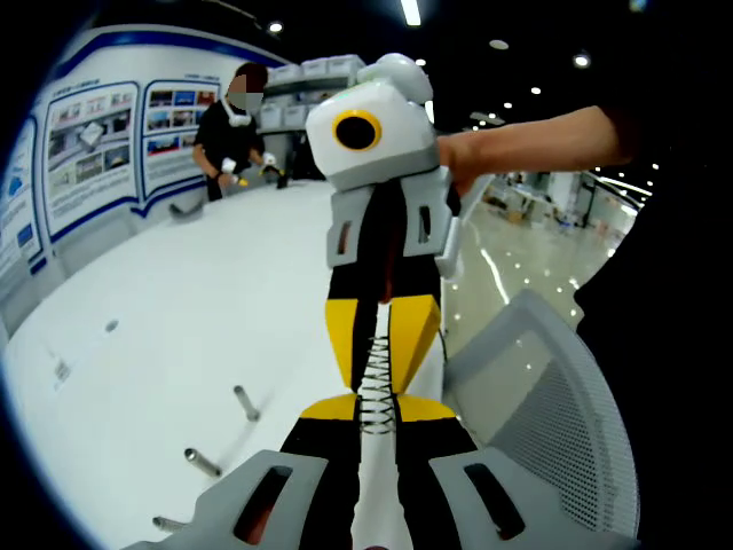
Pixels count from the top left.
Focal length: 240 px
From the look of it, pixel (x=472, y=476) is 4.8 centimetres from the camera.
Along the camera's viewing axis, pixel (x=325, y=119) is 11.0 centimetres out.
The distance from the camera to pixel (x=194, y=280) is 44.2 centimetres.
Pixel (x=199, y=308) and pixel (x=414, y=403) are 43.1 centimetres apart.
The range from the camera to pixel (x=199, y=308) is 36.7 centimetres.
The distance from pixel (x=533, y=441) to pixel (x=194, y=280) is 64.1 centimetres.
As the crow flies, pixel (x=518, y=242) to pixel (x=325, y=119) is 421.2 centimetres.
